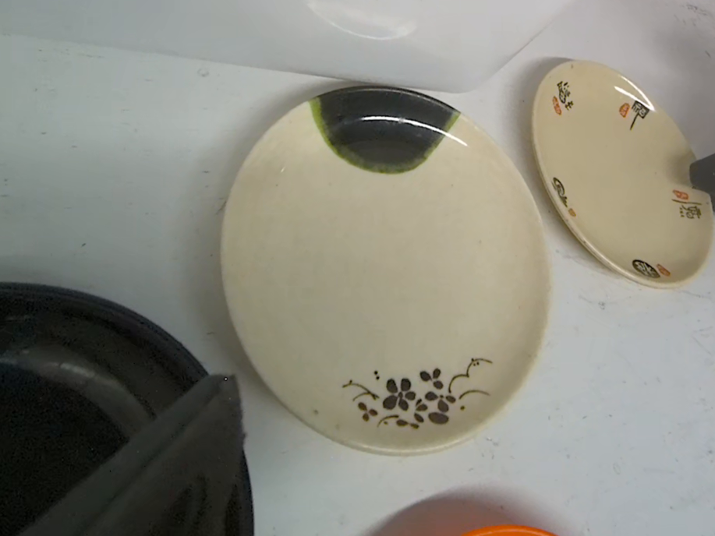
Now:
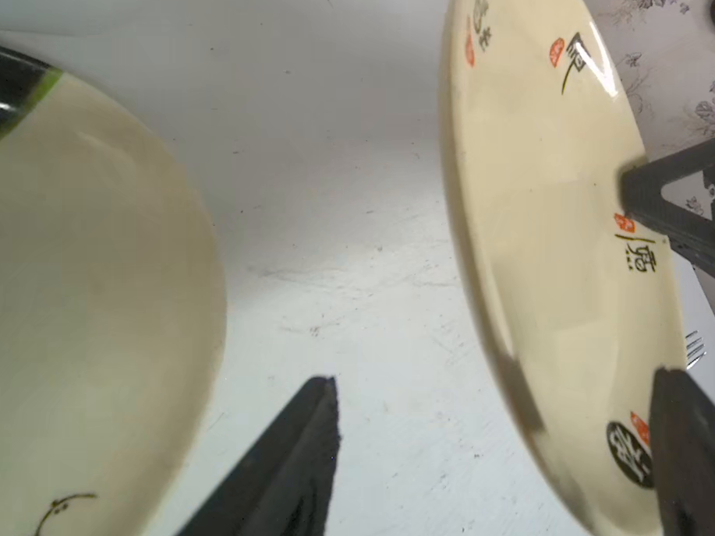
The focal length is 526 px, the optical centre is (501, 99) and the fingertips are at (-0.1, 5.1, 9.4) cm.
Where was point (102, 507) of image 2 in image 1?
[496, 369]
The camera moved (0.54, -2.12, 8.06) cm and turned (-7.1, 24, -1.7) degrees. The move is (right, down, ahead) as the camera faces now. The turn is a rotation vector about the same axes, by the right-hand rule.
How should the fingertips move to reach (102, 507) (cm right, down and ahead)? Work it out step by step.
Match in image 1: (496, 369)
Lens distortion: small
With the camera's turn undone = (496, 369) rotated by (7.1, -24, 1.7) degrees = (260, 309)
Disparity in y = 309 - 507 = -198 px
Pixels from centre = 309 - 99 = 210 px
Depth = (focal length * move down - pixels from centre * move ahead) / disparity = (526 * (-2.12) - 210 * 8.06) / (-198) = (-1115.12 - 1692.6) / (-198) = -2807.72 / (-198) = 14.2 cm
Right of the camera: about -10.8 cm
Down from the camera: about 10.3 cm
Offset = (right, down, depth) - fingertips = (-10.8, 10.3, 14.2) - (-0.1, 5.1, 9.4) = (-10.7, 5.2, 4.8) cm
Between the fingers? no
